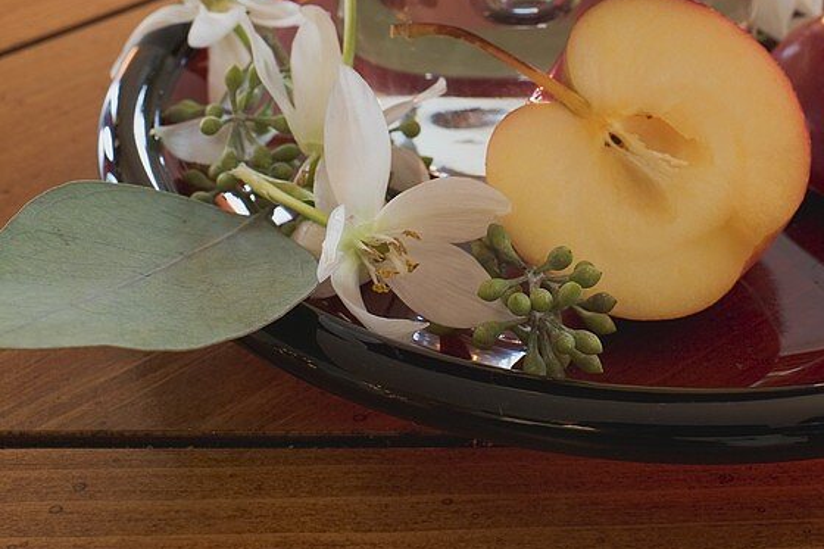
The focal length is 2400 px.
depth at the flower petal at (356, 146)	15.9 inches.
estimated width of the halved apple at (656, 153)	2.0 inches.
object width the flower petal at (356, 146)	0.4 inches.
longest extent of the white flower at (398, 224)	1.9 inches.
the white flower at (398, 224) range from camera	16.0 inches.
